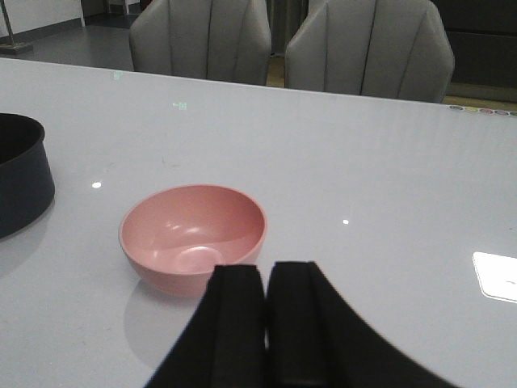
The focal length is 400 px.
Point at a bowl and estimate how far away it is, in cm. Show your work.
Position in the image: (186, 230)
Endpoints: (135, 269), (252, 199)
Size in pixels = sqrt((252 - 135)^2 + (269 - 199)^2) = 136 px
Actual size: about 13.3 cm
Depth = focal length * actual size / size in pixels = 400 * 13.3 / 136 = 39.1 cm
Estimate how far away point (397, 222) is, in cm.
47.5
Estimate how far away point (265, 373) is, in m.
0.082
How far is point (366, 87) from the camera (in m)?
1.244
